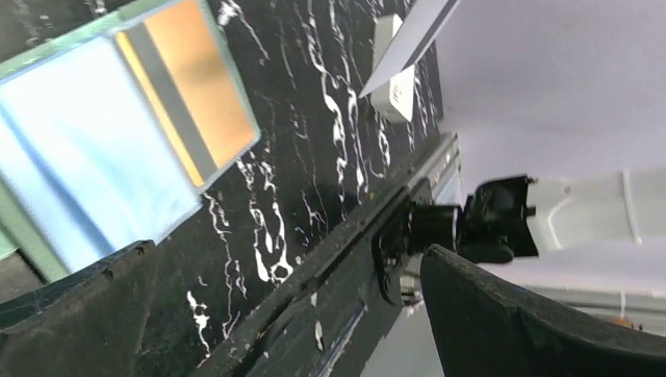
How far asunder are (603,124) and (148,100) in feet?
2.26

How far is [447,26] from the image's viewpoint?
0.72 m

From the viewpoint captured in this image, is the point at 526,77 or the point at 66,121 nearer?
the point at 66,121

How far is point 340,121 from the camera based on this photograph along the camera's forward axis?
42.0 cm

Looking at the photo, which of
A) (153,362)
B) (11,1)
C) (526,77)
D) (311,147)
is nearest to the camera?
(11,1)

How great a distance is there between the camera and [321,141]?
15.23 inches

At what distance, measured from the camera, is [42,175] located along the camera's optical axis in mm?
167

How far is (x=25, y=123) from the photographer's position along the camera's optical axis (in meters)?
0.16

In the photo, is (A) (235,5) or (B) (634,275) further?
(B) (634,275)

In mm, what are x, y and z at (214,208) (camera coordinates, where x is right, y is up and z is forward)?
(-72, -12, 268)

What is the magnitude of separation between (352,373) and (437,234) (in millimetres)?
188

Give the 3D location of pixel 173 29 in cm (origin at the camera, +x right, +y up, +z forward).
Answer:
(-8.0, 8.0, 22.0)

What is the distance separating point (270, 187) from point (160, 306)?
119 mm

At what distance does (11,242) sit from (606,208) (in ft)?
1.54

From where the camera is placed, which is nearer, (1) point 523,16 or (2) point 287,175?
(2) point 287,175

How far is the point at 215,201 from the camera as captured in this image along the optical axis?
0.27m

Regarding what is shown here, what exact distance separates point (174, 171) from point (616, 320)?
31.19 inches

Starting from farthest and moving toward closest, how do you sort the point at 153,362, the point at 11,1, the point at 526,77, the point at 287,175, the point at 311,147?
the point at 526,77
the point at 311,147
the point at 287,175
the point at 153,362
the point at 11,1

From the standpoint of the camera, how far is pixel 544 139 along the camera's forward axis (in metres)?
0.74

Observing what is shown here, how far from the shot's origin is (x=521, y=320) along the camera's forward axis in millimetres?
87

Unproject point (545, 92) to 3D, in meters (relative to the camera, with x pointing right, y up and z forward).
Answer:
(0.319, 0.145, 0.709)

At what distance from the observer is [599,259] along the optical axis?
77.2 centimetres

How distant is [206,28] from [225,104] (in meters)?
0.04
